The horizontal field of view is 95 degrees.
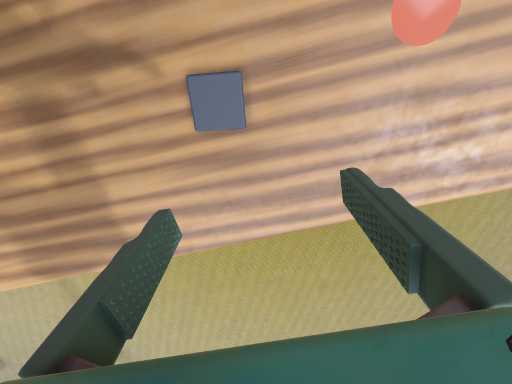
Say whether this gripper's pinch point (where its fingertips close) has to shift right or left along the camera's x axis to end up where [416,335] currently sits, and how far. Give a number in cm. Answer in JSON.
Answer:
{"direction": "right", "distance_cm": 2.7}

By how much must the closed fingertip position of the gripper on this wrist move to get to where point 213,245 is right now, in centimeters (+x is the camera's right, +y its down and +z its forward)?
(-9.7, 11.4, 38.9)

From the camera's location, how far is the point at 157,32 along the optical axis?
36.3cm

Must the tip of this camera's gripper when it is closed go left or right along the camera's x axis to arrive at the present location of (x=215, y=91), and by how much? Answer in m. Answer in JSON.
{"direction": "left", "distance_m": 0.067}

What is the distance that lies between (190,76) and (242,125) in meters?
0.113

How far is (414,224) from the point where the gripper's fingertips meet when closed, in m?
0.086

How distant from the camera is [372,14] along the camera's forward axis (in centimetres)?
35.2

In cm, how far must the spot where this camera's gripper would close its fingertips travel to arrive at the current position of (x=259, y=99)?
30.7

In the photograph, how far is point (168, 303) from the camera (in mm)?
1725

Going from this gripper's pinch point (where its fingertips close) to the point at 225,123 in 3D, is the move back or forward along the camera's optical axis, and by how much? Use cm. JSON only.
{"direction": "forward", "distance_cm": 26.5}

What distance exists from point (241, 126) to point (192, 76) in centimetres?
11.1

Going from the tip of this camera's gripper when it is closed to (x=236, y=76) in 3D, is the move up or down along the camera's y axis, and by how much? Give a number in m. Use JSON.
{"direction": "up", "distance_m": 0.195}

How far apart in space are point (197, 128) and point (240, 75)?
115 mm

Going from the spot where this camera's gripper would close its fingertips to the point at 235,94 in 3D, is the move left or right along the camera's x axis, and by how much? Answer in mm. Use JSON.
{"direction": "left", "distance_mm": 34}

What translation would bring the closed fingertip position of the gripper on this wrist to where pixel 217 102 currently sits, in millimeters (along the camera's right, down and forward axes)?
(-65, -159, 250)

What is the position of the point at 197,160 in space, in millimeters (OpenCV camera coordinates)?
(-112, -60, 450)

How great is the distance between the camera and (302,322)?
1804 millimetres

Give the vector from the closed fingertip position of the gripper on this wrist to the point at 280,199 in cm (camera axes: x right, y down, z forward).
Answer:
(5.1, 0.7, 33.8)

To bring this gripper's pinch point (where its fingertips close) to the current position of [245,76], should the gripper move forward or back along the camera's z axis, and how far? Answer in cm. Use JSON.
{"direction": "forward", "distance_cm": 24.3}

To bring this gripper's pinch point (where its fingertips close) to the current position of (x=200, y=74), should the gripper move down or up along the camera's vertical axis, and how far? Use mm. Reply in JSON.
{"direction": "up", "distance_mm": 199}
